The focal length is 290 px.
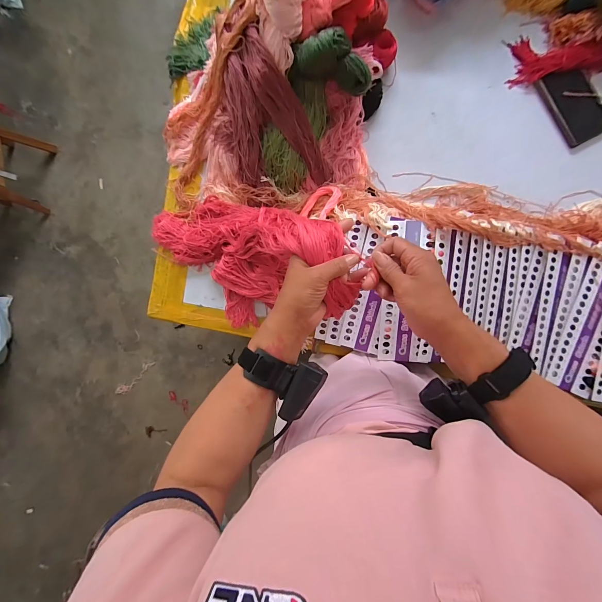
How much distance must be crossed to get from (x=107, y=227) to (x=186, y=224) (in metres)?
1.050

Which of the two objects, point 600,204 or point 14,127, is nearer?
point 600,204

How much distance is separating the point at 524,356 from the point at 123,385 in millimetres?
1598

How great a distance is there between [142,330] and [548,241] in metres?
1.480

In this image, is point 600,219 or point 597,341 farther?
point 600,219

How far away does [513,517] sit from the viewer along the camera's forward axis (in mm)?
161

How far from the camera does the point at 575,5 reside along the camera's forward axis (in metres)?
0.524

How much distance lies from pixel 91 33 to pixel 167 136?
4.551 ft

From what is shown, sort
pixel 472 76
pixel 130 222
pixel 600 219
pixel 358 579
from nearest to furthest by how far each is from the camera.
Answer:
pixel 358 579
pixel 600 219
pixel 472 76
pixel 130 222

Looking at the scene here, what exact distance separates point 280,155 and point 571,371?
62.0cm

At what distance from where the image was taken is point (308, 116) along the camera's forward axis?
1.754 ft

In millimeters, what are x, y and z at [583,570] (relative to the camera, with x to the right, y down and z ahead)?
(136, 130, 140)

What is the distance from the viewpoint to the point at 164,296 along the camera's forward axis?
66.4 centimetres

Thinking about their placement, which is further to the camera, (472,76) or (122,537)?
(472,76)

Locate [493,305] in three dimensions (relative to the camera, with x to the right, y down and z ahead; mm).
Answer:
(307, 7, 463)

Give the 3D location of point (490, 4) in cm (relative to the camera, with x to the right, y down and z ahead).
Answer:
(36.8, -57.3, 56.2)

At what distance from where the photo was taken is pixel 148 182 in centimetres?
140.5

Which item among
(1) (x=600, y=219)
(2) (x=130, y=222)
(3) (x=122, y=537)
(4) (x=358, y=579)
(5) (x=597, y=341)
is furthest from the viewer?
(2) (x=130, y=222)

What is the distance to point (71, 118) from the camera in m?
1.394

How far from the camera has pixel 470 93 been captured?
0.581 m

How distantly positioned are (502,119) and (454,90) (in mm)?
112

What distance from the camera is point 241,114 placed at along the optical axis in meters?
0.514

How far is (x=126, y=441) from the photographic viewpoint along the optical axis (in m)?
1.410
